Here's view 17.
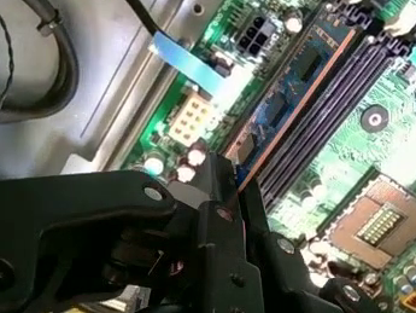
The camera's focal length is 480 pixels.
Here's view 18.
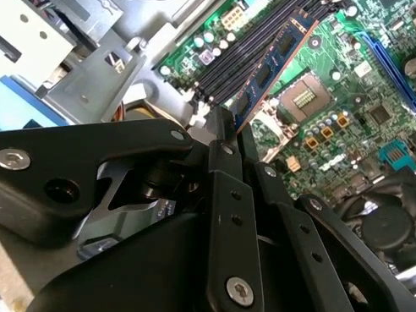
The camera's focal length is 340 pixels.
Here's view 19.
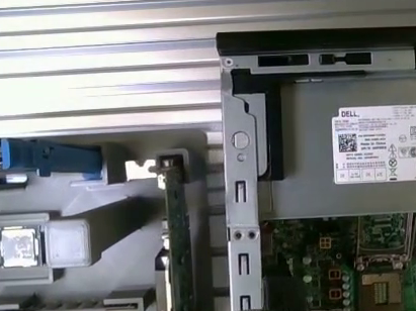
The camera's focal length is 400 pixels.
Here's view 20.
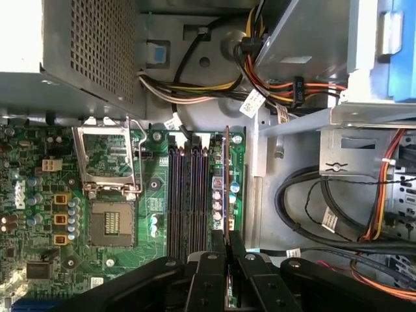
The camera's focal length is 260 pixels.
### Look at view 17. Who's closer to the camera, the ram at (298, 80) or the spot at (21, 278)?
the spot at (21, 278)

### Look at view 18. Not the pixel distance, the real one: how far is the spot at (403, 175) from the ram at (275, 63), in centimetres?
23.2 centimeters

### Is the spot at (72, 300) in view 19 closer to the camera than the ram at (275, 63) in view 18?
nope

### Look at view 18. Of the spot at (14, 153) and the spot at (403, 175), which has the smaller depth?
the spot at (14, 153)

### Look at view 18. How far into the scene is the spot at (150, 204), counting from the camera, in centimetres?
11.2 centimeters

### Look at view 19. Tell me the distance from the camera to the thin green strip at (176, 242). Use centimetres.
31.5 centimeters

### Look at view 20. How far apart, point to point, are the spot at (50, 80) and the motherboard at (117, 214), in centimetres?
15.9 centimeters

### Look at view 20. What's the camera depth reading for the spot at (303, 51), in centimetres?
15.9 centimeters

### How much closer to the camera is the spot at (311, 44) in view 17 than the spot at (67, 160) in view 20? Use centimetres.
4.5 centimeters

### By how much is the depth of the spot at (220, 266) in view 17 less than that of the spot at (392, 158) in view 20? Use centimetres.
9.8 centimeters

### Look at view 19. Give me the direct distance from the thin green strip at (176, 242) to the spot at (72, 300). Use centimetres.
14.3 centimeters

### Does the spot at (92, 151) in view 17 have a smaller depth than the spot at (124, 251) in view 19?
yep

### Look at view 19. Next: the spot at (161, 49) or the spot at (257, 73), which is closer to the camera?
the spot at (257, 73)

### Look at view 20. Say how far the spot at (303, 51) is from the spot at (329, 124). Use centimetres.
8.2 centimeters

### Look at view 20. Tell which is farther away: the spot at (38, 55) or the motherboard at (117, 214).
the motherboard at (117, 214)

